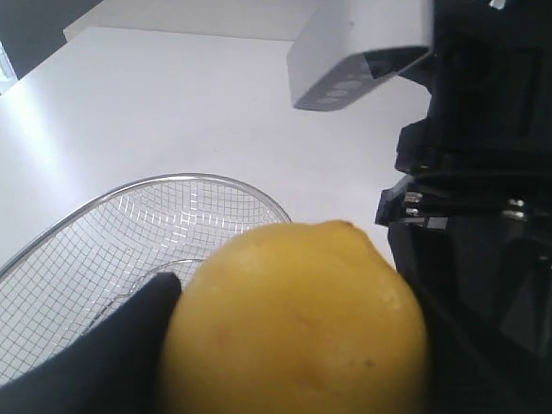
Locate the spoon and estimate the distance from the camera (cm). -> can't see any spoon
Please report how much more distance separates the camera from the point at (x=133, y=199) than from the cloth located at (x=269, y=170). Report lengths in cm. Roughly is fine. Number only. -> cloth not visible
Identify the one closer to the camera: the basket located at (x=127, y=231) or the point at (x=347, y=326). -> point at (x=347, y=326)
